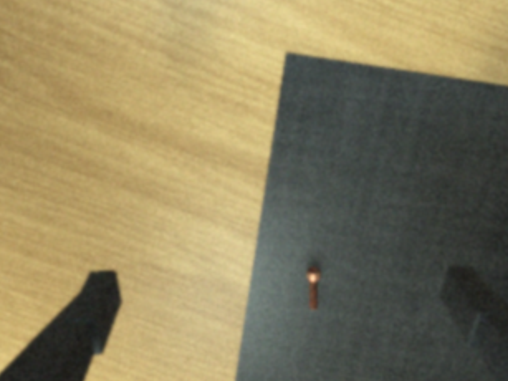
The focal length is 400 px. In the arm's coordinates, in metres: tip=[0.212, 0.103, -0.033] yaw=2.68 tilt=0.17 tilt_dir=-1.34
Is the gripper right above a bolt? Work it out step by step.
Bolt: pixel (313, 285)
Spot straight below the gripper: (287, 199)
Gap right in the image ~ 0.012 m
Gap up in the image ~ -0.041 m
Image right, in the arm's axes = (cos(yaw), sin(yaw)) = (cos(2.68), sin(2.68)) = (-0.895, 0.445)
Image up, in the arm's axes = (-sin(yaw), cos(yaw)) = (-0.445, -0.895)
Move = gap right * image right + gap up * image up = 0.012 * (-0.895, 0.445) + (-0.041) * (-0.445, -0.895) = (0.008, 0.042) m
Target = tip + move = (0.212, 0.103) + (0.008, 0.042) = (0.220, 0.145) m
Length of the move = sqrt(0.008**2 + 0.042**2) = 0.043 m
Lined up (within 0.02 m)? 0.043 >= 0.02, so no
